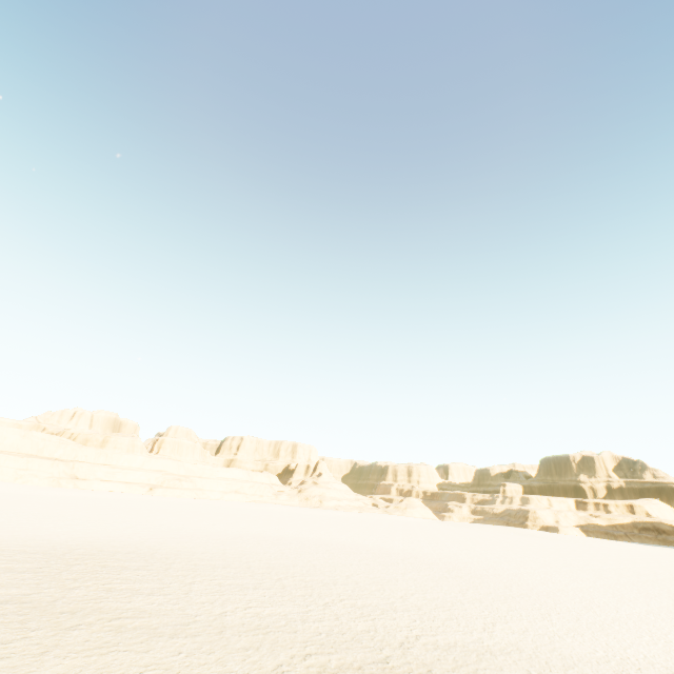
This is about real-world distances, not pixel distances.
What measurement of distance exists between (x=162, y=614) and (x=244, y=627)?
2.43m

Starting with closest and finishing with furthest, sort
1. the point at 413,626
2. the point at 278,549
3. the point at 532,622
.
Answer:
the point at 413,626, the point at 532,622, the point at 278,549

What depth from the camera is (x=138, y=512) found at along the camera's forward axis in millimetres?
37344

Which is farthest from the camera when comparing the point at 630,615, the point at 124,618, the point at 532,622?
the point at 630,615

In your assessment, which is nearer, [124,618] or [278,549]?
[124,618]

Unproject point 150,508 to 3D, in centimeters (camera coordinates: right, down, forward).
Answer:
(-2456, 2249, 4428)

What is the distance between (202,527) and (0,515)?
47.3 feet

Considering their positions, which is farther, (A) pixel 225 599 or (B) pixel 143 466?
(B) pixel 143 466

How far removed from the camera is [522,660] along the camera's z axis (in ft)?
28.9

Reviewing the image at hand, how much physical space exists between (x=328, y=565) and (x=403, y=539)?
20.9m

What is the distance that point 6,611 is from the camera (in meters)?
8.72

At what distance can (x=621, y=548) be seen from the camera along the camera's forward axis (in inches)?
2185

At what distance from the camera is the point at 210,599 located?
1112 centimetres

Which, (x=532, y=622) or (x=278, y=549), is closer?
(x=532, y=622)

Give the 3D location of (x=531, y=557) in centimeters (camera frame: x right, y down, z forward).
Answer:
(1803, 2047, 3127)

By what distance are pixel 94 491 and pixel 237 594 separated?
67.9m

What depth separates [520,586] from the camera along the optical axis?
18141 mm

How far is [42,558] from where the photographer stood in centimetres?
1417

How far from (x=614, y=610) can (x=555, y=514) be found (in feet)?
253

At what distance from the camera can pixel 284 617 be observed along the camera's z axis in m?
10.2

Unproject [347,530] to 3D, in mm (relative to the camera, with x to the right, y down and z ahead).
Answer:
(1200, 23188, 40438)

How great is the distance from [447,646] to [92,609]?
9897 mm

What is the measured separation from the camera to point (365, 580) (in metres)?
15.9
